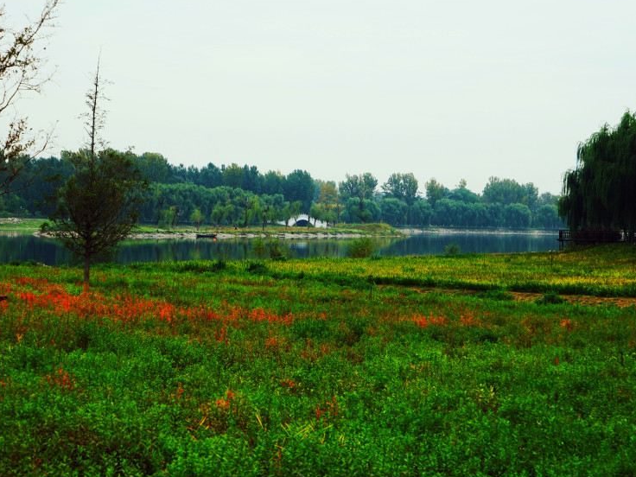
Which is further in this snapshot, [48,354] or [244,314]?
[244,314]

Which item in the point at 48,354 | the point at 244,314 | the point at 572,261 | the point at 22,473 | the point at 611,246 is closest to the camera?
the point at 22,473

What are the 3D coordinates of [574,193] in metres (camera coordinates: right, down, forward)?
(24.01, -4.24, 54.61)

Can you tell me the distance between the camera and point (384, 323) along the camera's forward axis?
14010 millimetres

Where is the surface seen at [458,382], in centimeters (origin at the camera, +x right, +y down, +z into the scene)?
(211, 217, 866)

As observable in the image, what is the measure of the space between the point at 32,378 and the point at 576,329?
12089 mm

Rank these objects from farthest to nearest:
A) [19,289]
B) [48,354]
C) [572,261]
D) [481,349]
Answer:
[572,261] → [19,289] → [481,349] → [48,354]

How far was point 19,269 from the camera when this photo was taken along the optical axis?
2645 cm

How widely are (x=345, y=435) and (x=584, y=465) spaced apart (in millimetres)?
2430

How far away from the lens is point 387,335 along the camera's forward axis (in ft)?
41.0

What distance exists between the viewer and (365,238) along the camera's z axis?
5540 centimetres

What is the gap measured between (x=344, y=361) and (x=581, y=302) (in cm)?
1563

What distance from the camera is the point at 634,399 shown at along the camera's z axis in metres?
8.08

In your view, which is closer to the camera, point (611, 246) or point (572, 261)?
point (572, 261)

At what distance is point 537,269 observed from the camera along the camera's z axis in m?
36.5

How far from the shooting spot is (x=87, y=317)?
12312 mm

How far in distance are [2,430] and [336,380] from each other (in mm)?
4524

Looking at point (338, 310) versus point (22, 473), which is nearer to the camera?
point (22, 473)

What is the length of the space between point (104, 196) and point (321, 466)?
62.9ft

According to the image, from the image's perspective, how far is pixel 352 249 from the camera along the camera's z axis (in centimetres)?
5247

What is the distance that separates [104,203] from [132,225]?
6.87ft

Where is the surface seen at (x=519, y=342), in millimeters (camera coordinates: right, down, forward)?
(4360, 2258, 12527)

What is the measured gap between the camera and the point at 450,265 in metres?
38.4
